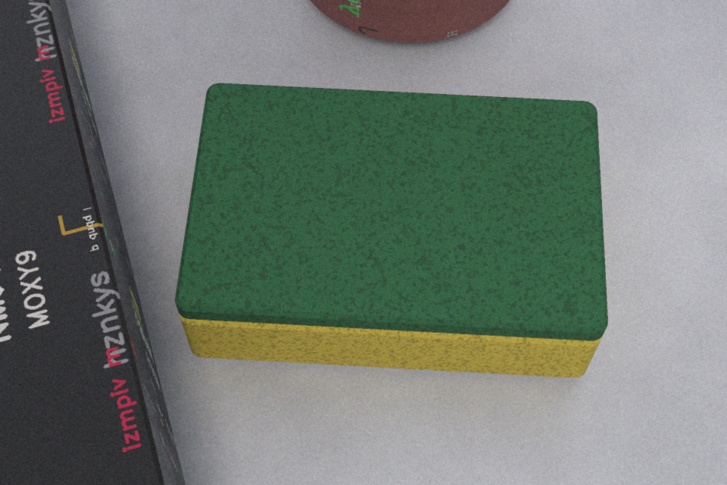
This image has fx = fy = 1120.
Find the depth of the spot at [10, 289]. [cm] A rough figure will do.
I'd say 21 centimeters.

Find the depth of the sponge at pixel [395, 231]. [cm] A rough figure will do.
I'd say 25 centimeters.

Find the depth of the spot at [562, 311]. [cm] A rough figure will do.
I'd say 24 centimeters.

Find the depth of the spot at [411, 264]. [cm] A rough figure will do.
I'd say 25 centimeters.

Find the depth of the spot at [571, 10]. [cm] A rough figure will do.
I'd say 32 centimeters.

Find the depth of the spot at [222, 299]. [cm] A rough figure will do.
I'd say 24 centimeters.

